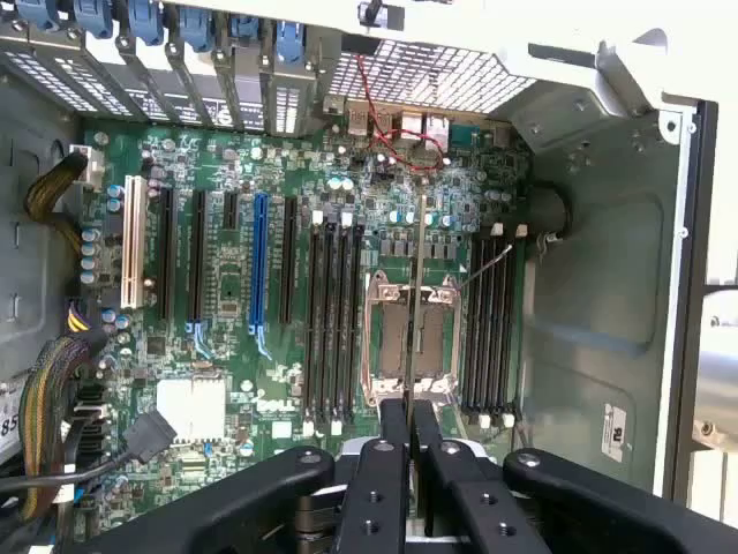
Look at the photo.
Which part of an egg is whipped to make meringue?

The egg white

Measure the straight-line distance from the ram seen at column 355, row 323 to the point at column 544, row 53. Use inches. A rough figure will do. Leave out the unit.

8

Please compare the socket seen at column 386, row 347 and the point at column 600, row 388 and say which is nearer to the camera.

point at column 600, row 388

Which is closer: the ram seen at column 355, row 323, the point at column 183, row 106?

point at column 183, row 106

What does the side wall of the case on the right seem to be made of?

Metal

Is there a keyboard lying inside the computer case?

No, there isn't.

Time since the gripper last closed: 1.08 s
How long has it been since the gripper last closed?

1.08 s

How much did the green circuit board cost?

Can't tell from the photo.

